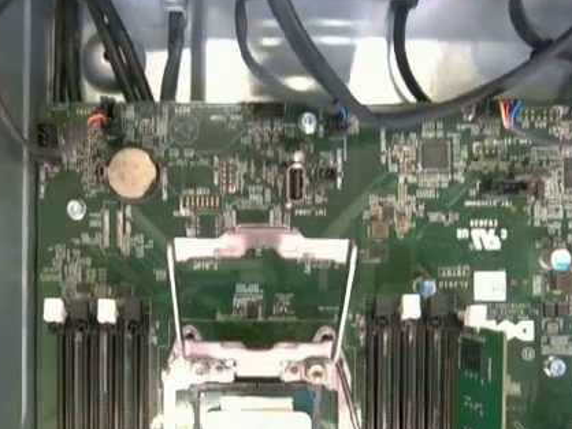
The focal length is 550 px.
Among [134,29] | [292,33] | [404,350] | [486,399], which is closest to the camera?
[292,33]

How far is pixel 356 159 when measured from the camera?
0.741 ft

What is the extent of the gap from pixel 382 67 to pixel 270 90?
0.162 feet

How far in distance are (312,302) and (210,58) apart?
0.114 meters

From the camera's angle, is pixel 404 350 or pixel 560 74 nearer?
pixel 404 350

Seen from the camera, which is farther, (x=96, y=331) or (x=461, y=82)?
(x=461, y=82)

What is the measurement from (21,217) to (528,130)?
0.678ft

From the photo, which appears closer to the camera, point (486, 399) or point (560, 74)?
point (486, 399)

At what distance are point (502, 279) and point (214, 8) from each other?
0.167 meters

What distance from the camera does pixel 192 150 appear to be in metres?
0.221

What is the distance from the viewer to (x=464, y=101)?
221 mm

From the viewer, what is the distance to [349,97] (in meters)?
0.194

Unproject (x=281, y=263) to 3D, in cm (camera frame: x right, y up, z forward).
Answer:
(-0.2, -2.0, 22.0)

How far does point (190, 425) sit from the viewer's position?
20.9cm

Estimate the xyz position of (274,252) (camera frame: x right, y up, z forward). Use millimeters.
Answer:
(-5, -15, 219)

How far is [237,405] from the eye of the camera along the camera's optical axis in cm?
20.7

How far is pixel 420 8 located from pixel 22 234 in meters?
0.193

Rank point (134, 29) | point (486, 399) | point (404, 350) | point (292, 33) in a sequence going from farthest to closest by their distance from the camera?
point (134, 29), point (404, 350), point (486, 399), point (292, 33)

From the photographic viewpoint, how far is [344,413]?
215mm

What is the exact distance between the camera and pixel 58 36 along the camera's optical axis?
235 millimetres

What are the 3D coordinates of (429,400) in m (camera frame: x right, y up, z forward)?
(0.057, -0.074, 0.216)

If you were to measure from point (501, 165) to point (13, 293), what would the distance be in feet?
0.656

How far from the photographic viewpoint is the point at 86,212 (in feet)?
0.709
